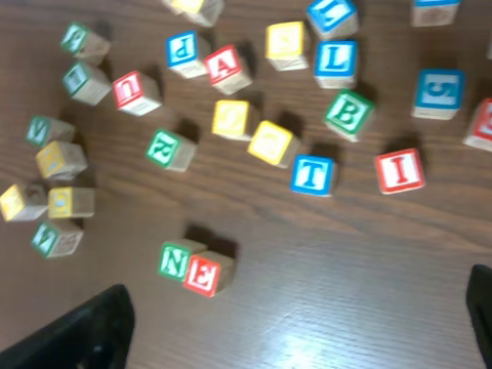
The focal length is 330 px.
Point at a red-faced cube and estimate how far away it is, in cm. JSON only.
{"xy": [400, 170], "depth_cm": 25.0}
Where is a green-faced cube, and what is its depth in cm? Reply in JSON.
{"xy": [350, 113], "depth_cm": 26.4}
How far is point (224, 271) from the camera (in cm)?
29.7
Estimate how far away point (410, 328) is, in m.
0.267
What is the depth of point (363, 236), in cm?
28.3
